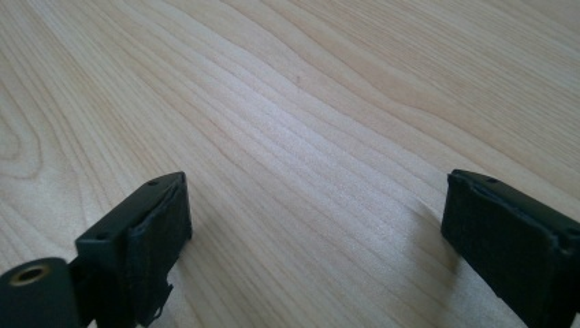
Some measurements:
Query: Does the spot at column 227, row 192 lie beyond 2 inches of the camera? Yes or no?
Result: yes
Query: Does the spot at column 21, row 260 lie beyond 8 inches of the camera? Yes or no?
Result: no
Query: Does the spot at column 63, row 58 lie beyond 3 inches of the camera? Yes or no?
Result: yes
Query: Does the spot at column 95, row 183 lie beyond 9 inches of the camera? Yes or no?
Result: no
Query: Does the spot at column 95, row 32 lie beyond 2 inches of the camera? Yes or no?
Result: yes
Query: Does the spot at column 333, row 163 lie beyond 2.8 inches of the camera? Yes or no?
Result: yes
